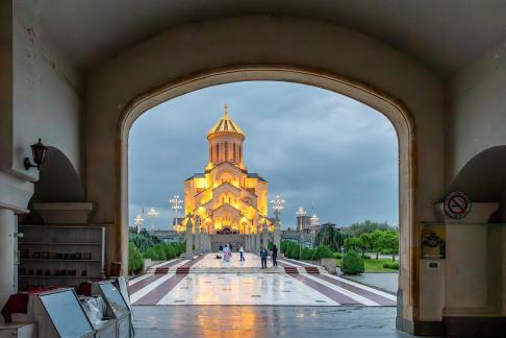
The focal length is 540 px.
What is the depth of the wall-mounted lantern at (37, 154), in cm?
562.5
